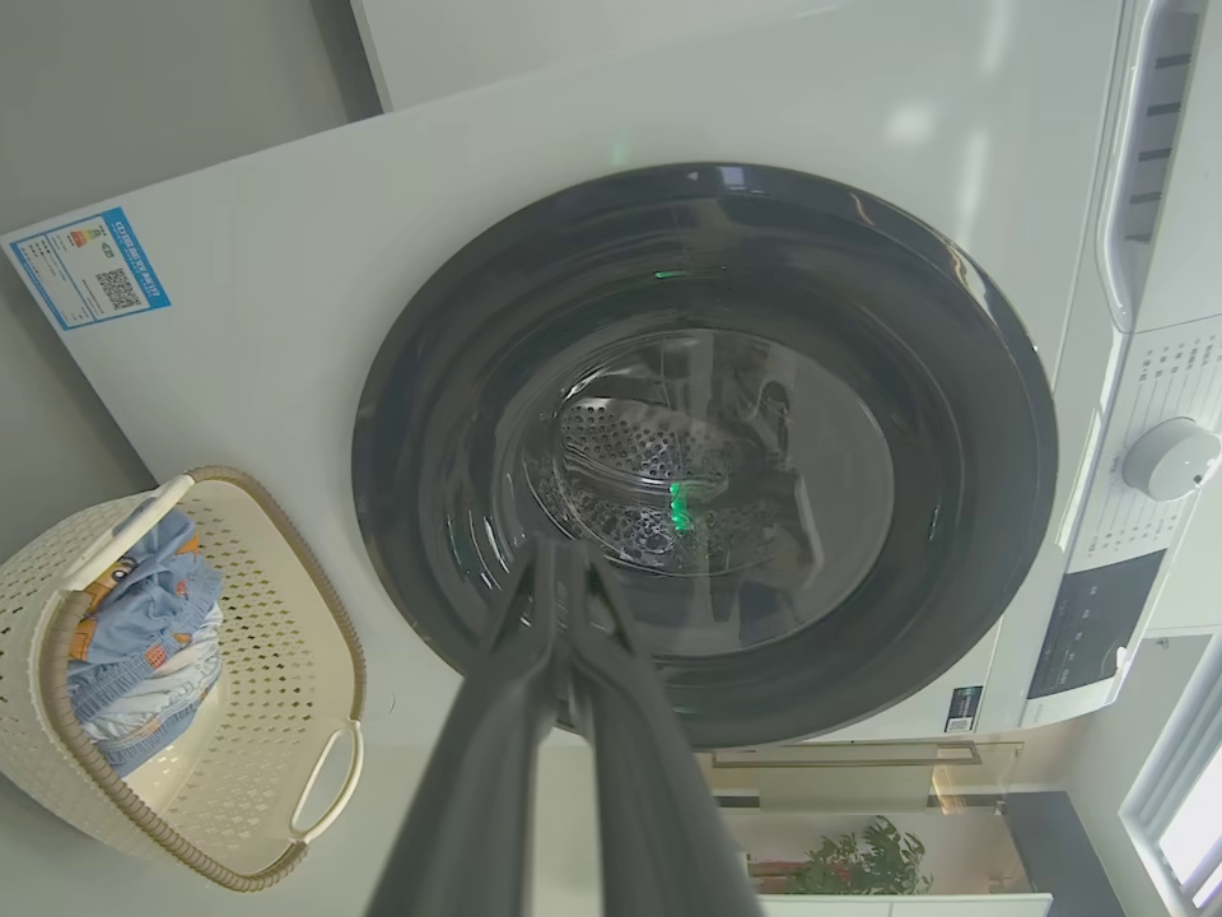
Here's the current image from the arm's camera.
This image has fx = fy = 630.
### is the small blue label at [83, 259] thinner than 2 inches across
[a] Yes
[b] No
[b] No

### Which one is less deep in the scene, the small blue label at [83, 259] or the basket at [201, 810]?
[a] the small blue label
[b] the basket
[a] the small blue label

